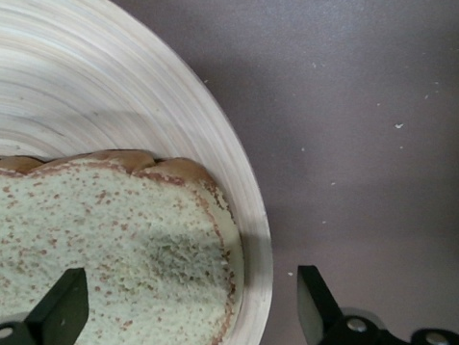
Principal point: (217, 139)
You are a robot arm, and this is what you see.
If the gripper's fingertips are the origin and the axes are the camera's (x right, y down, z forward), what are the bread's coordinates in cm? (-2.1, -1.8, 1.5)
